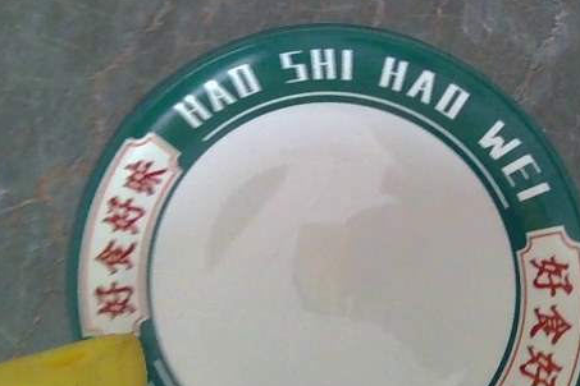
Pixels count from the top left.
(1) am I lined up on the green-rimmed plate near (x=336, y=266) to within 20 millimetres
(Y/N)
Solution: N.
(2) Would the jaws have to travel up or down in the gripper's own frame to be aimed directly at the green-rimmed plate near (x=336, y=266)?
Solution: Down.
